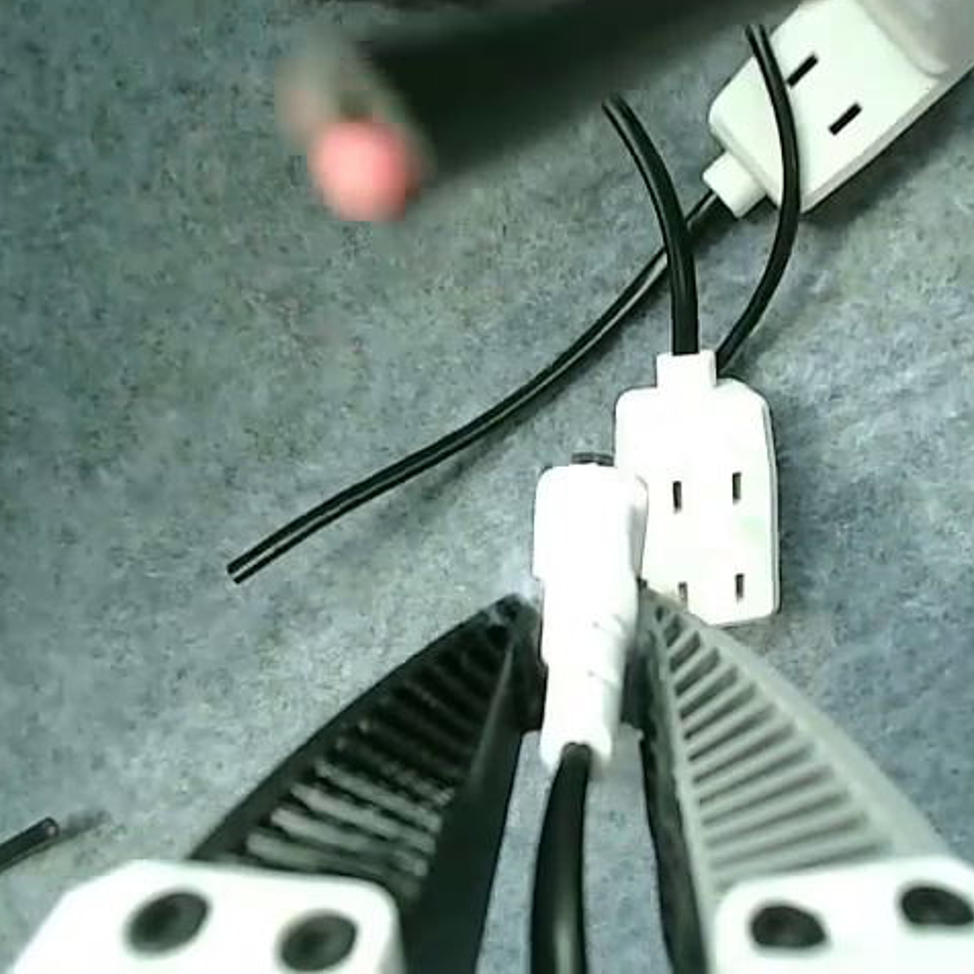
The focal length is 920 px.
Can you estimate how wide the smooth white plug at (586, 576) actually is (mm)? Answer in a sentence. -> A gripper closing on the smooth white plug at (586, 576) needs an opening of about 13 mm.
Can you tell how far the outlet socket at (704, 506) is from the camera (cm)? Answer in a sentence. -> The range from the camera to the outlet socket at (704, 506) is 19 cm.
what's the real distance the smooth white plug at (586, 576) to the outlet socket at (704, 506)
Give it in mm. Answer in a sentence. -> Taking depth into account, the smooth white plug at (586, 576) and the outlet socket at (704, 506) are 64 mm apart.
